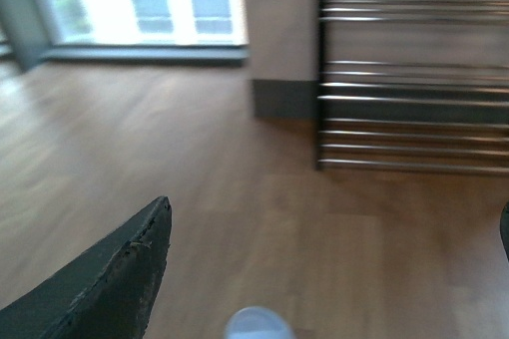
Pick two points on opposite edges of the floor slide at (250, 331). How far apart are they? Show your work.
Real span ~ 10.2 cm
Endpoints: (225, 331), (291, 331)
Span in the image = 291 - 225 = 66 px
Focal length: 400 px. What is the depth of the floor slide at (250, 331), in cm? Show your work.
Depth = focal length * real span / span in the image = 400 * 10.2 / 66 = 61.8 cm
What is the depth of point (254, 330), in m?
0.60
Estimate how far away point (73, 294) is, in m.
0.07
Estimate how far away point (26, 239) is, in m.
0.77
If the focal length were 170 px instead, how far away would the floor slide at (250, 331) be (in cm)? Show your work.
Depth = focal length * real span / span in the image = 170 * 10.2 / 66 = 26.3 cm
